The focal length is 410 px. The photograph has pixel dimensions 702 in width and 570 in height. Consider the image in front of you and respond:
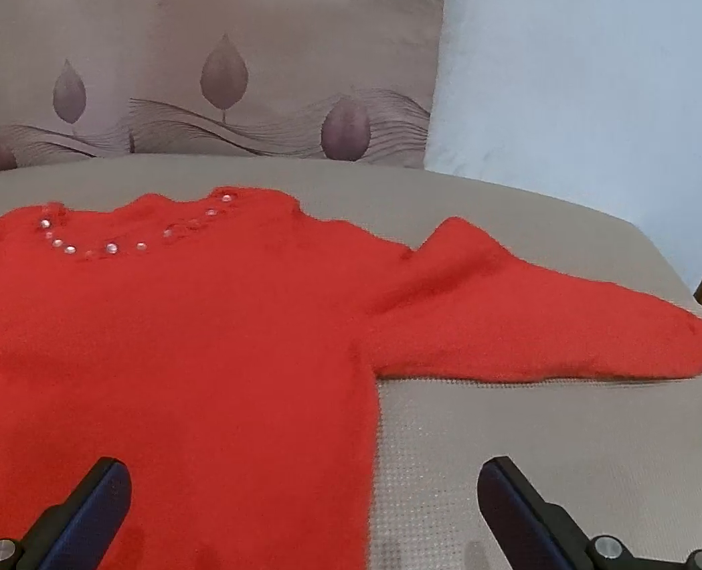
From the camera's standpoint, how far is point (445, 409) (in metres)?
0.220

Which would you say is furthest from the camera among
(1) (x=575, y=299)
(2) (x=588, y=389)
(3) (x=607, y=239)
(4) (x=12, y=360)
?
(3) (x=607, y=239)

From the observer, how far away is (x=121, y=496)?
8.7 cm

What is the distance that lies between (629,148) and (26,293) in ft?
2.247

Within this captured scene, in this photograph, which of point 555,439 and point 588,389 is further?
point 588,389

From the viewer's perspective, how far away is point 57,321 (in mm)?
221

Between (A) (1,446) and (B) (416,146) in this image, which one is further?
(B) (416,146)

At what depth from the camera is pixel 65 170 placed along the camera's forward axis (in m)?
0.436

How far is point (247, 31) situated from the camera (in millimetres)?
374

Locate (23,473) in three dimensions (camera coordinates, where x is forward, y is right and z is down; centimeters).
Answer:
(14.0, -16.0, 8.8)

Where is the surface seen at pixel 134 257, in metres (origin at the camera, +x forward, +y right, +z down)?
(0.283, -0.162, -0.025)

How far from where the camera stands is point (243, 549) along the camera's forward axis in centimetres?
13.8

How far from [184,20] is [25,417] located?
402 mm

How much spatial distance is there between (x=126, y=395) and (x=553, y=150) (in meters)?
0.527

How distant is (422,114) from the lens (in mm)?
455

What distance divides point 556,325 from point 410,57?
32.2 cm

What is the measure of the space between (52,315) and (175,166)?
0.868ft

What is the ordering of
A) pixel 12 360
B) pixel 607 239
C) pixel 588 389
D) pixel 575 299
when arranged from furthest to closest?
pixel 607 239, pixel 575 299, pixel 588 389, pixel 12 360

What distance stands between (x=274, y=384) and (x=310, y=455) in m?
0.045

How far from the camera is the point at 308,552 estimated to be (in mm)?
141

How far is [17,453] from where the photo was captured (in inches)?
5.77

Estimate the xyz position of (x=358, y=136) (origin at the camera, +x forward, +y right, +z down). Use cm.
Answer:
(47.7, 1.2, -18.0)

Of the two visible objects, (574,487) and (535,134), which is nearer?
(574,487)
